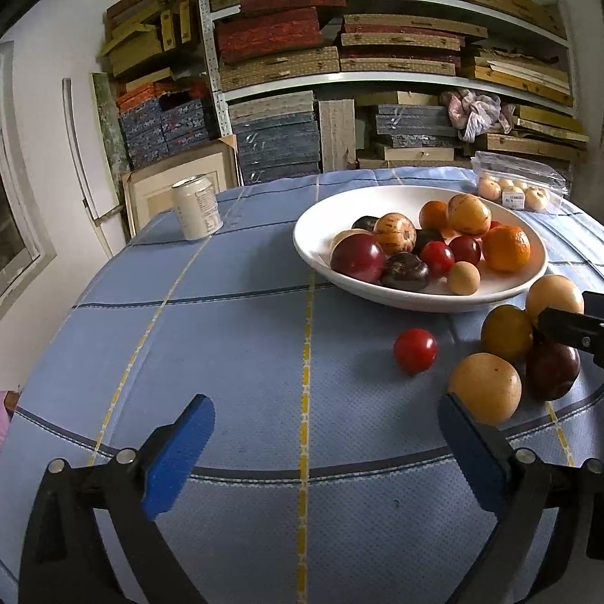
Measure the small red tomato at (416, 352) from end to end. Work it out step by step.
True size ≈ 2.6 cm
Edges: (407, 330), (424, 370)
Size in pixels = √((424 − 407)² + (370 − 330)²) = 43 px
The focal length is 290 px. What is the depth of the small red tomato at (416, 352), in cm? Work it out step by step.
Depth = focal length × true size / size in pixels = 290 × 2.6 / 43 = 17.5 cm
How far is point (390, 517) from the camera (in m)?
0.111
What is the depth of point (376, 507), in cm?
11.6
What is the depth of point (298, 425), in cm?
15.7
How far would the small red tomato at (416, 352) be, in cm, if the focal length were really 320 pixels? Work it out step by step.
Depth = focal length × true size / size in pixels = 320 × 2.6 / 43 = 19.3 cm
